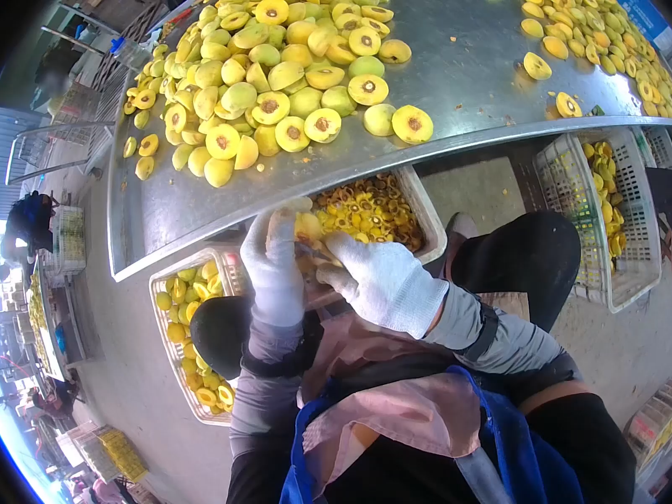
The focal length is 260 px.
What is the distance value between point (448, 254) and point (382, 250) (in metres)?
0.51

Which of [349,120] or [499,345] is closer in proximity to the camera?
[499,345]

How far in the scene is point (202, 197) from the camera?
1.522ft

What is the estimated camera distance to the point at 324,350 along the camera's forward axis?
1.438 ft

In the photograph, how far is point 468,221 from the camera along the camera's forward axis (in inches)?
26.73

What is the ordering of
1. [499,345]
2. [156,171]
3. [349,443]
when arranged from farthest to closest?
[156,171] → [499,345] → [349,443]

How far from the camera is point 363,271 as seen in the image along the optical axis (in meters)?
0.23

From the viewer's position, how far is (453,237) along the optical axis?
2.264 feet

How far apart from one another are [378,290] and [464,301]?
99mm

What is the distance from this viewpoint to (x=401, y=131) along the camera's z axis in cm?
34.7

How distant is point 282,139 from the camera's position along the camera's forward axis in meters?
0.39

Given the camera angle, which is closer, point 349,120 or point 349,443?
point 349,443

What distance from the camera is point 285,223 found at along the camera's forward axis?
235 millimetres

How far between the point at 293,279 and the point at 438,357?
26.2cm

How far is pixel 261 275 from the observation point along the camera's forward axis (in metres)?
0.25

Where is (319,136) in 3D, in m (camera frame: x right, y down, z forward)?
(-0.028, -0.182, 0.378)

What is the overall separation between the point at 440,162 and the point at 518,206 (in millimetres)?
295

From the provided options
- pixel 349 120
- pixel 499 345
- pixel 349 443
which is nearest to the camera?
pixel 349 443

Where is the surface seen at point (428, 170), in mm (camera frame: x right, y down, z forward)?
(279, -251, 725)

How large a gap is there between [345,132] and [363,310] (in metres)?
0.31

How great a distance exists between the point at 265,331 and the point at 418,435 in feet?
0.62

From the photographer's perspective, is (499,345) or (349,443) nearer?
(349,443)

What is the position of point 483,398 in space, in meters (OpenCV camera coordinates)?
(0.135, 0.136, 0.181)
